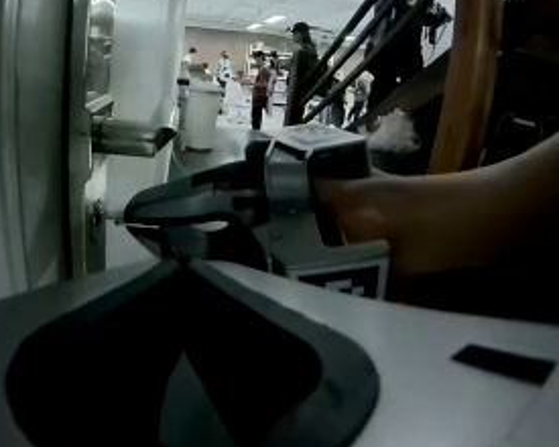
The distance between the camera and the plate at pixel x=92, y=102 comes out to 163 millimeters.
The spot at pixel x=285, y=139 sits 240 millimeters from the camera.
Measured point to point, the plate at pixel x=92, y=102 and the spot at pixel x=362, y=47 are 2387 millimeters apart.
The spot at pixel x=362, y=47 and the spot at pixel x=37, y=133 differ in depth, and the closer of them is the spot at pixel x=37, y=133.
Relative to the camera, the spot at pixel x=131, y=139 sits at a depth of 190 millimeters.
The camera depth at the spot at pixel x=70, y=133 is 155 millimeters.
